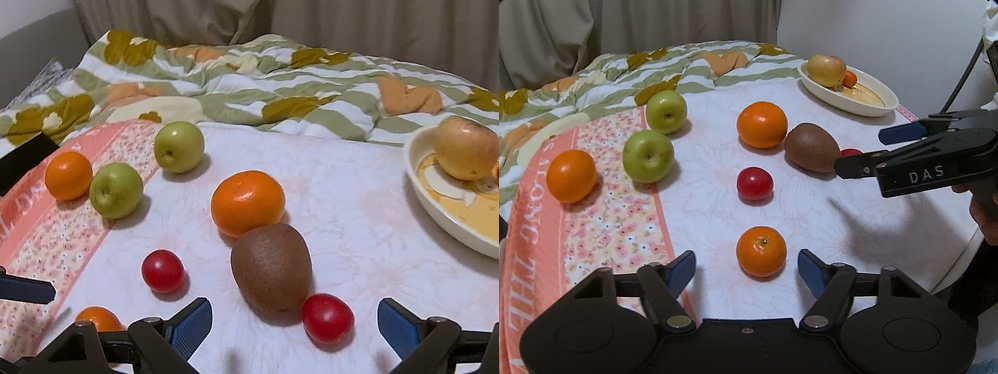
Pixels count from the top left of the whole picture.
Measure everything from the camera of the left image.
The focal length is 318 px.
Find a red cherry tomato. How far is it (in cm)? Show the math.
Pixel: (327, 318)
Edges: (306, 333), (349, 308)
Size in pixels = sqrt((349 - 306)**2 + (333 - 308)**2) = 50 px
Real size ~ 3.1 cm
Distance = focal length * real size / size in pixels = 318 * 3.1 / 50 = 19.7 cm
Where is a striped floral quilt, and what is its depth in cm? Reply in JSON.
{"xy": [271, 90], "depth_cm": 89.1}
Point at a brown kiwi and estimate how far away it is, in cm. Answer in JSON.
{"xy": [272, 269], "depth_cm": 19.5}
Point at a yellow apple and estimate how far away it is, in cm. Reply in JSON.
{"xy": [467, 154], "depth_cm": 26.5}
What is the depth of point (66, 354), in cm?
6.9
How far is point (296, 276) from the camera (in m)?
0.20
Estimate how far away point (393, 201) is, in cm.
28.8
